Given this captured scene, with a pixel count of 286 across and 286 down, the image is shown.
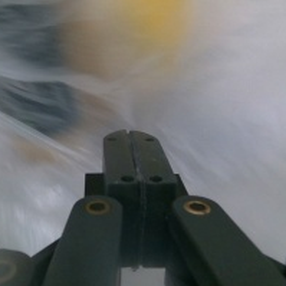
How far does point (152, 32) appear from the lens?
0.652 ft

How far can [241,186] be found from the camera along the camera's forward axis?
17.8cm

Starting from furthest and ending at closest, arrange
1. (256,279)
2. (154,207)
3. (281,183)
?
(281,183)
(154,207)
(256,279)

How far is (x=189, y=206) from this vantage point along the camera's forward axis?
0.073 meters

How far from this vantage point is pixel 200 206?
0.241 feet

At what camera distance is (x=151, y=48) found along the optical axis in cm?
19.8

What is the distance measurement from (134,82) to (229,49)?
0.062m

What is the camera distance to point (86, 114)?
192 mm

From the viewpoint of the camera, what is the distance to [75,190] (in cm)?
18.0

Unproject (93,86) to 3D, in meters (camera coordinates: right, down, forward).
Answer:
(-0.031, -0.035, 0.194)

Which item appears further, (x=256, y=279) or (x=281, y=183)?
(x=281, y=183)

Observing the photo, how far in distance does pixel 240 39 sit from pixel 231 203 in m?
0.103

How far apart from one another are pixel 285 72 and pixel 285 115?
3.0 centimetres

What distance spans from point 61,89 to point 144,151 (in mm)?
115

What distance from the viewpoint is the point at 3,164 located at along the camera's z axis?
18.4cm

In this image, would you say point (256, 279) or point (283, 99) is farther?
point (283, 99)

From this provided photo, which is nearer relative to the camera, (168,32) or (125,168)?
(125,168)

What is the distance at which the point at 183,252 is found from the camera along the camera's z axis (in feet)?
0.214

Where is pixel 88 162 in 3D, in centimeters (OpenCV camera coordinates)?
(-3.3, 1.2, 18.7)

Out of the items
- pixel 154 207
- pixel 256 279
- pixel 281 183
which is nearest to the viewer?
pixel 256 279

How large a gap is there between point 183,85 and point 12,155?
0.371 feet

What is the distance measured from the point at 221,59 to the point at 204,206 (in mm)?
145

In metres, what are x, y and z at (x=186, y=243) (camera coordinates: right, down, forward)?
(0.008, 0.020, 0.064)
